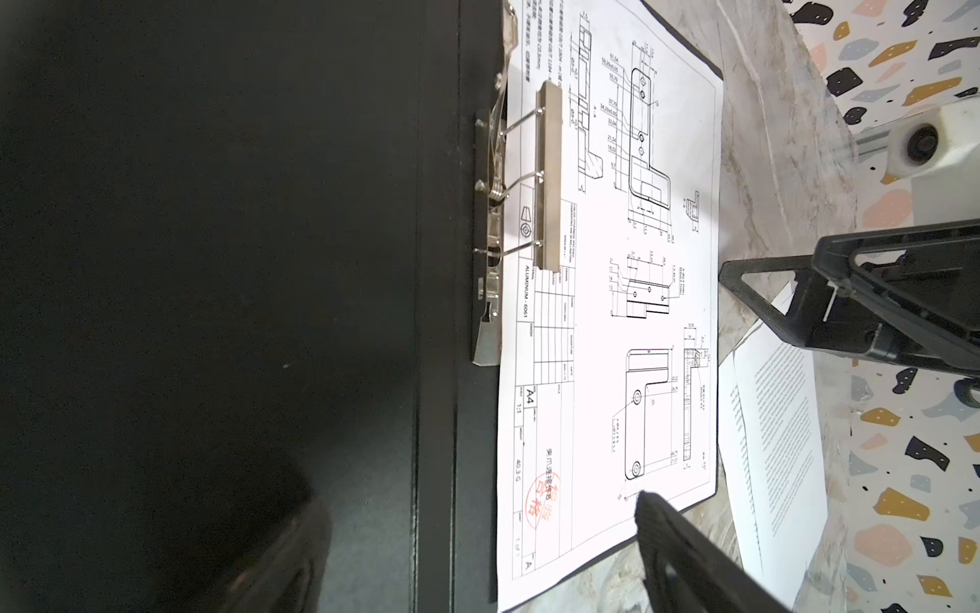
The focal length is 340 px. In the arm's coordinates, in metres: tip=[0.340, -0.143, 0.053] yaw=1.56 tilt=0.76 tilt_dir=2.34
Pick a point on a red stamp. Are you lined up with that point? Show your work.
Red stamp: at (542, 494)
Going straight down, the gripper lands at: (427, 481)
Error right in the image ~ 0.061 m
Error up in the image ~ -0.021 m
Image right, in the arm's axes = (cos(yaw), sin(yaw)) = (cos(1.56), sin(1.56)) = (0.011, 1.000)
Image up, in the arm's axes = (-sin(yaw), cos(yaw)) = (-1.000, 0.011)
Move = error right * image right + error up * image up = 0.061 * (0.011, 1.000) + (-0.021) * (-1.000, 0.011) = (0.022, 0.061) m
New position = tip + move = (0.340, -0.143) + (0.022, 0.061) = (0.362, -0.082) m
Distance to move = sqrt(0.022**2 + 0.061**2) = 0.065 m
Lined up (within 0.02 m)? 0.065 >= 0.02, so no
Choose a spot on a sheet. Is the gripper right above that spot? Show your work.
Sheet: at (607, 426)
Going straight down, the gripper lands at: (427, 481)
Error right in the image ~ 0.111 m
Error up in the image ~ 0.000 m
Image right, in the arm's axes = (cos(yaw), sin(yaw)) = (cos(1.56), sin(1.56)) = (0.011, 1.000)
Image up, in the arm's axes = (-sin(yaw), cos(yaw)) = (-1.000, 0.011)
Move = error right * image right + error up * image up = 0.111 * (0.011, 1.000) + 0.000 * (-1.000, 0.011) = (0.001, 0.111) m
New position = tip + move = (0.340, -0.143) + (0.001, 0.111) = (0.341, -0.032) m
Distance to move = sqrt(0.001**2 + 0.111**2) = 0.111 m
Lined up (within 0.02 m)? 0.111 >= 0.02, so no
